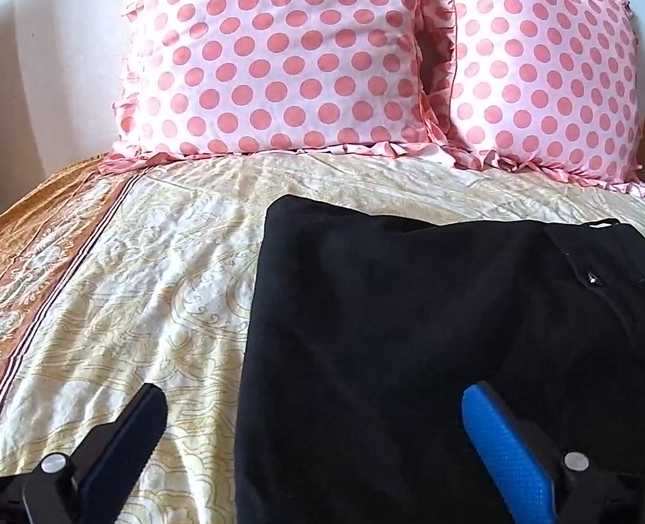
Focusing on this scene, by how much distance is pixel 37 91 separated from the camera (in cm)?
48.7

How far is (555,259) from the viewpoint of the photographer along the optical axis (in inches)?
7.99

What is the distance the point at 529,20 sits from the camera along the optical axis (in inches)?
14.39

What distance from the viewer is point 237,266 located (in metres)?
0.257

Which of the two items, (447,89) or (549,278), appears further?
(447,89)

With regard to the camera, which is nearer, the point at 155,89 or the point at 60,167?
the point at 155,89

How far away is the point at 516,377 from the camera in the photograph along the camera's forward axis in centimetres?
14.3

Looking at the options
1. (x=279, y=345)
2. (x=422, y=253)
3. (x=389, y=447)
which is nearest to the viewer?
(x=389, y=447)

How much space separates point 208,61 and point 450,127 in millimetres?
364

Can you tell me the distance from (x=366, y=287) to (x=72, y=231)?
1.060 feet

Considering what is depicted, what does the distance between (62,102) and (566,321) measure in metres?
0.809

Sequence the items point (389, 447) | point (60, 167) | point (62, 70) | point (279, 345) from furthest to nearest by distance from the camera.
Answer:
point (60, 167) > point (62, 70) > point (279, 345) > point (389, 447)

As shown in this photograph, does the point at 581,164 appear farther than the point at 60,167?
No

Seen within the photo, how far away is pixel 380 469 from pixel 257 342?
0.281 feet

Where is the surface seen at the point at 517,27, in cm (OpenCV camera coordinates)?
(27.8, -34.2, 37.7)

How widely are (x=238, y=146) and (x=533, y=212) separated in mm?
382

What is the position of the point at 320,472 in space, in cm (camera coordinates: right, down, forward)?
(0.0, 7.7, 11.6)

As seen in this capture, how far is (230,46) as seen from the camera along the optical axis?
406mm

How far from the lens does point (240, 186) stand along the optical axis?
374 millimetres

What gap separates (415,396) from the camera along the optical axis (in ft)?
0.470

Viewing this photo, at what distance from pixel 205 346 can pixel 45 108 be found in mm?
690

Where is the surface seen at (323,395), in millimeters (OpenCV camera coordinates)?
(1, 57, 147)

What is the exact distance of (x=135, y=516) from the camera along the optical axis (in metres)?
0.109
